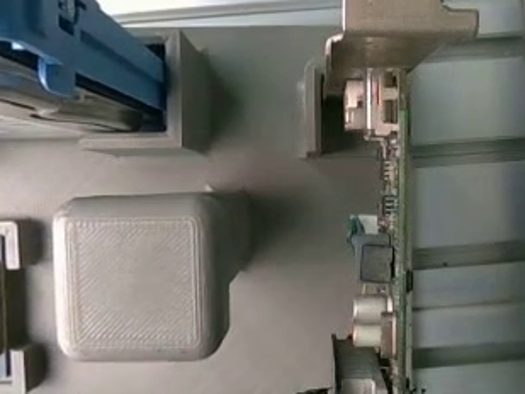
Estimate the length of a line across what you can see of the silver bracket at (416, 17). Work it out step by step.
True size ~ 2.4 cm
Edges: (342, 17), (478, 17)
Size in pixels = 478 - 342 = 136 px
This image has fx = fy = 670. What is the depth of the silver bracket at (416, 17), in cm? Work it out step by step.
Depth = focal length * true size / size in pixels = 670 * 2.4 / 136 = 11.8 cm
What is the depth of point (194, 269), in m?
0.115
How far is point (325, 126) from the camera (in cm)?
22.4
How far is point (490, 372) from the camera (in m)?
0.267
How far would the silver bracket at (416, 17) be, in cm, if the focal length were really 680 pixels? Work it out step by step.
Depth = focal length * true size / size in pixels = 680 * 2.4 / 136 = 12.0 cm
